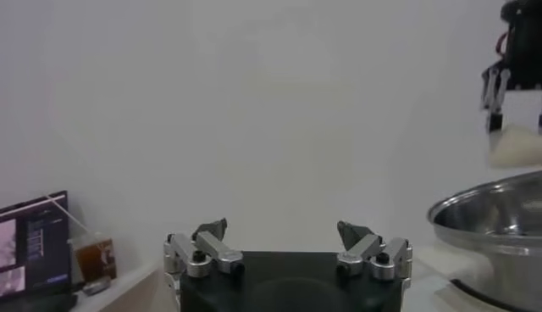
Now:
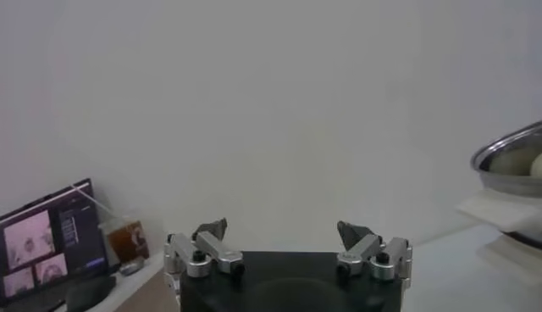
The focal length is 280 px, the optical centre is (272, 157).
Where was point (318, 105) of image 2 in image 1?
[300, 145]
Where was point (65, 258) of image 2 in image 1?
[25, 271]
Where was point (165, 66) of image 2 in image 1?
[160, 92]
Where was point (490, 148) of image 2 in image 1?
[444, 203]
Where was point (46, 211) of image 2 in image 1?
[14, 220]
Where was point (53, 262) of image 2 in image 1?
[11, 275]
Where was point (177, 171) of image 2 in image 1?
[157, 193]
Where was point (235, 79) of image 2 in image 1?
[226, 111]
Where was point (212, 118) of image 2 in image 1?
[199, 145]
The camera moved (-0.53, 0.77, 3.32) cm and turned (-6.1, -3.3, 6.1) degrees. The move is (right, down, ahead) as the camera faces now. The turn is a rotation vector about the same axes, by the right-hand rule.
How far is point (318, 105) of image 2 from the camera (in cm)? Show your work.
Same point in image 1: (300, 145)
Lens distortion: small
Without the rotation = (300, 145) rotated by (6.1, 3.3, -6.1) degrees = (314, 111)
Shift in y = 111 − 105 = 6 px, too small to triangulate
Estimated depth ≈ 65.2 cm
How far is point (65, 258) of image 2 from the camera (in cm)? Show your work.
Same point in image 1: (25, 271)
Lens distortion: small
Without the rotation = (25, 271) rotated by (6.1, 3.3, -6.1) degrees = (72, 256)
Shift in x = 72 − 65 = 7 px, too small to triangulate
Estimated depth ≈ 73.6 cm
